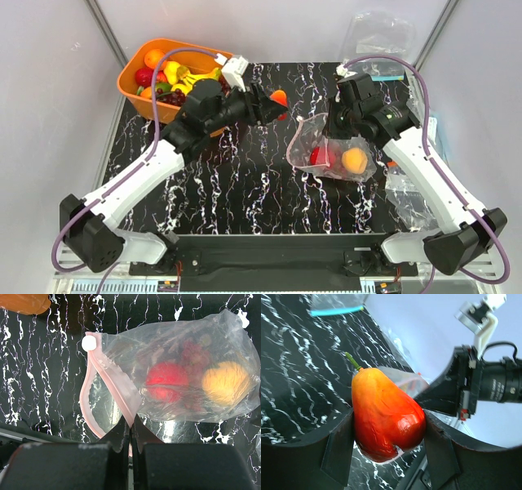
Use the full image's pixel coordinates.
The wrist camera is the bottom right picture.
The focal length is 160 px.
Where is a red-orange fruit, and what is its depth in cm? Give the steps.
Position in the image: (383, 404)
Endpoints: (353, 410), (418, 404)
Size in the image = sqrt((418 - 353)^2 + (410 - 404)^2) = 65 px
Physical size: about 5.2 cm
Distance = focal length * physical size / size in the image = 160 * 5.2 / 65 = 12.8 cm
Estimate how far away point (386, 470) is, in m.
0.47
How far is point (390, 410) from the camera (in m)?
0.12
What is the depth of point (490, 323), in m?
0.19
